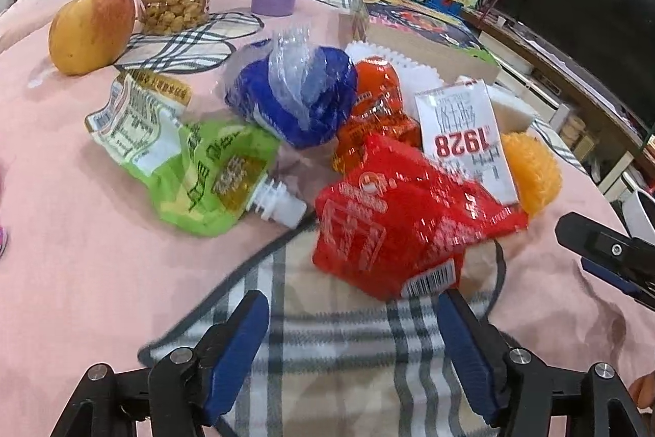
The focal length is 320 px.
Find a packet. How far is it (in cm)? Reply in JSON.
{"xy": [400, 222], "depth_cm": 11.6}
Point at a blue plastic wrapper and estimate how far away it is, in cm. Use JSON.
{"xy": [295, 88], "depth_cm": 12.4}
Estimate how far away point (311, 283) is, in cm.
14.1
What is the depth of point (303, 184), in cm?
17.6
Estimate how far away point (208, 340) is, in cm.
7.9
